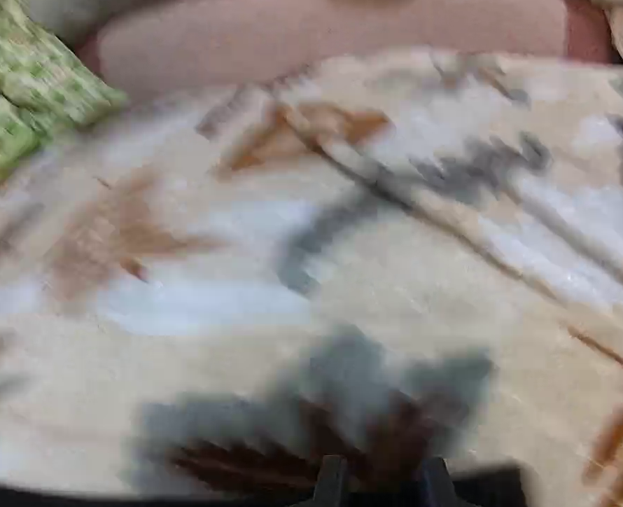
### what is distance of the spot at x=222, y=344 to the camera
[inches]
about 8.0 inches

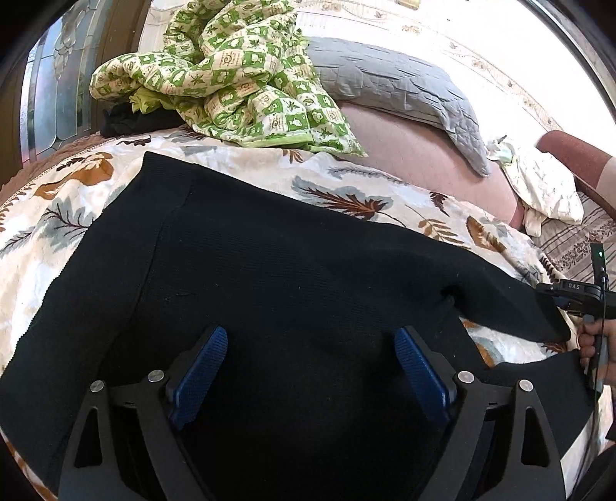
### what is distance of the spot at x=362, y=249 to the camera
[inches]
about 6.7 inches

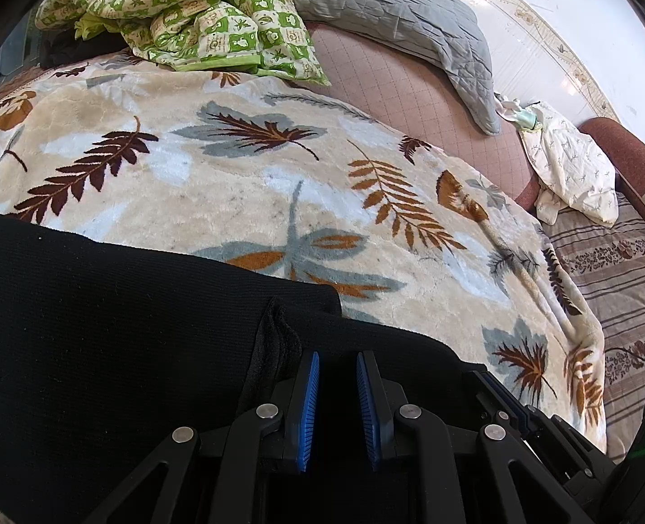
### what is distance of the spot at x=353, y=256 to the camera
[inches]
about 8.2 inches

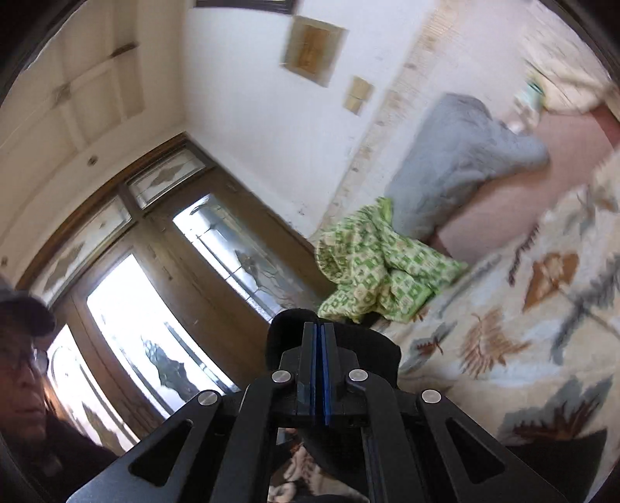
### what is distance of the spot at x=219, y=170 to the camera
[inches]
about 74.2 inches

